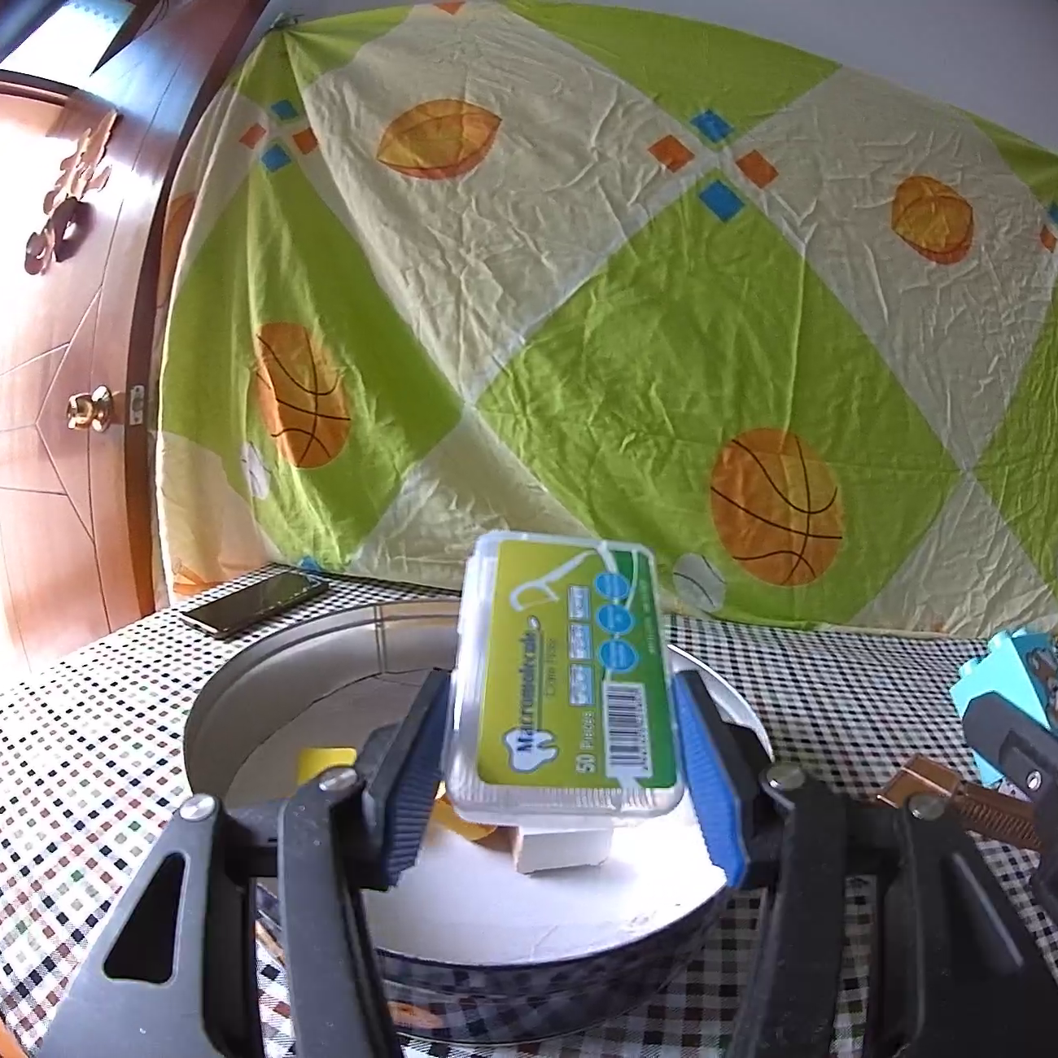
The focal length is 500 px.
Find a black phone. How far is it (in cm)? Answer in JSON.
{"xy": [261, 601], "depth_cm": 42.6}
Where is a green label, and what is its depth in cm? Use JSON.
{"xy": [574, 710], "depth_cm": 10.5}
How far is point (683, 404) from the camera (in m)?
0.443
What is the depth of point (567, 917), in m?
0.164
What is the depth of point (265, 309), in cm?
43.7
